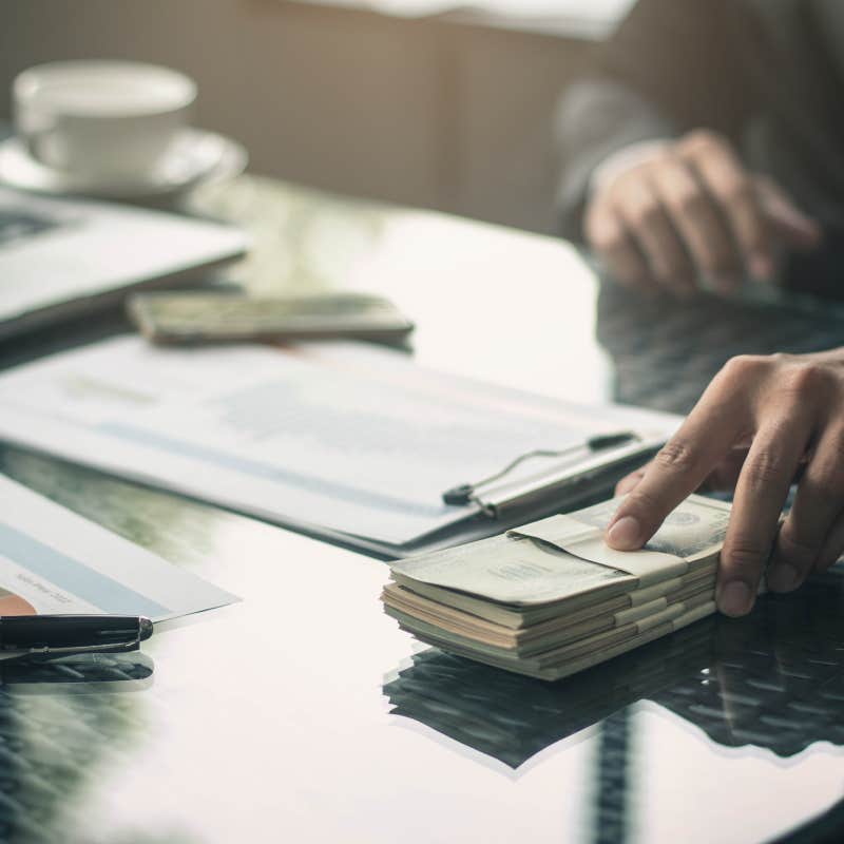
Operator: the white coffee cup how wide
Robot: 0.081 meters
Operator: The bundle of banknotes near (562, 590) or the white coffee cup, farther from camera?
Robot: the white coffee cup
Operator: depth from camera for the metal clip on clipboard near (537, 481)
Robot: 0.964 meters
